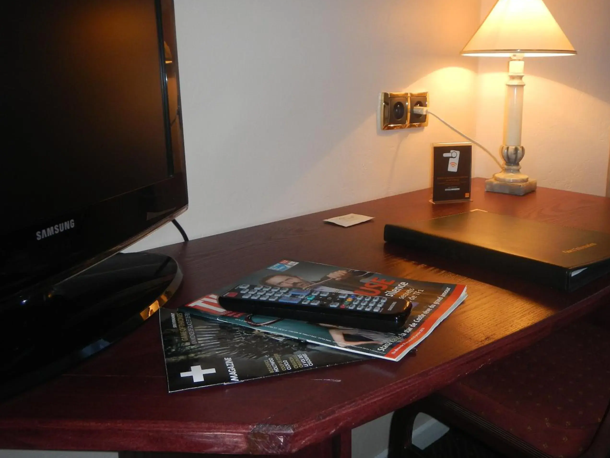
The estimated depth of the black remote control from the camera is 677 mm.
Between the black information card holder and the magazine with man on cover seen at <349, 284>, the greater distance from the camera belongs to the black information card holder.
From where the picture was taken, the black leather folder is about 837 mm away.
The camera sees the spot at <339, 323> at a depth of 670 mm.
